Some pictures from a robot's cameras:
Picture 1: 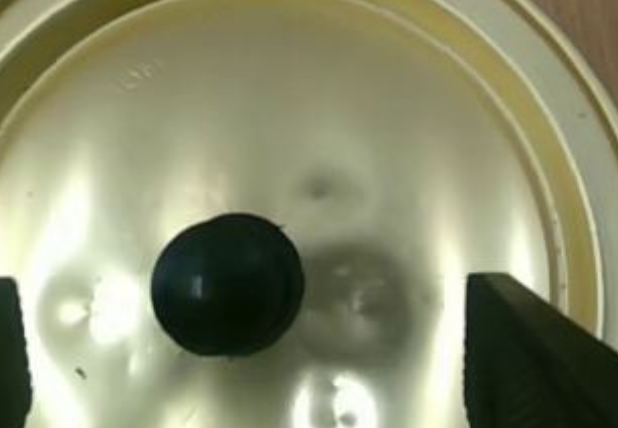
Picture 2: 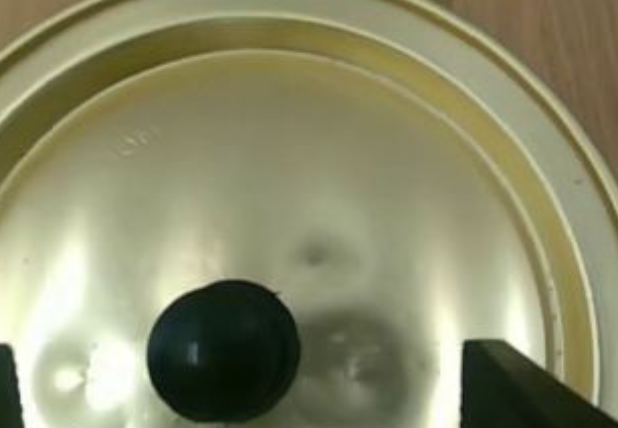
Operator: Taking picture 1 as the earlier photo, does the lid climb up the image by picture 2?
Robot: no
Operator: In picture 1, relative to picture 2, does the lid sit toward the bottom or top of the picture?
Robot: top
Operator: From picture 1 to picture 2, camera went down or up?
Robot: up
